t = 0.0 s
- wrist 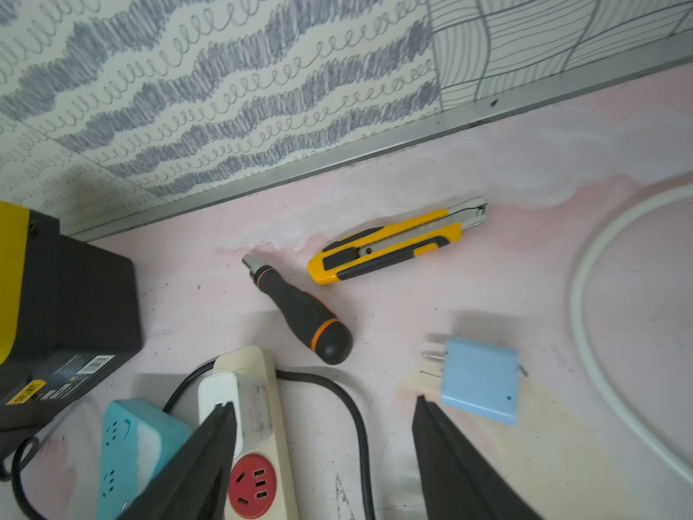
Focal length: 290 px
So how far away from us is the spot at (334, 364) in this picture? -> ~23.5 centimetres
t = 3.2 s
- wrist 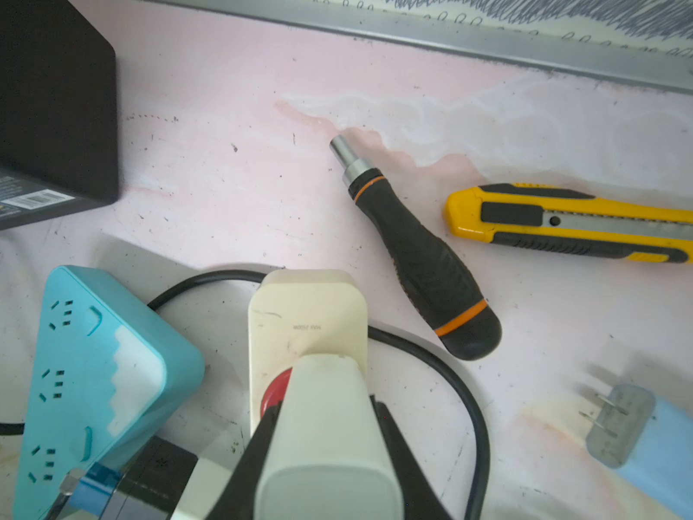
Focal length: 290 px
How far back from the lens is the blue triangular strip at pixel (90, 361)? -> ~16.7 centimetres
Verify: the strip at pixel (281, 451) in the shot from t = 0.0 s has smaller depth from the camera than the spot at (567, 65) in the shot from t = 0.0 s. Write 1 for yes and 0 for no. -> 1
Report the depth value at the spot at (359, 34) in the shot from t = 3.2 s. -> ~23.2 centimetres
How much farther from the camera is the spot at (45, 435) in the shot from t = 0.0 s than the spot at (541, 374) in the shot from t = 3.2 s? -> 19.4 centimetres
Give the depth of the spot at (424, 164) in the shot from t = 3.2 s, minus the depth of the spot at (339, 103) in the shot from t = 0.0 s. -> -8.1 centimetres
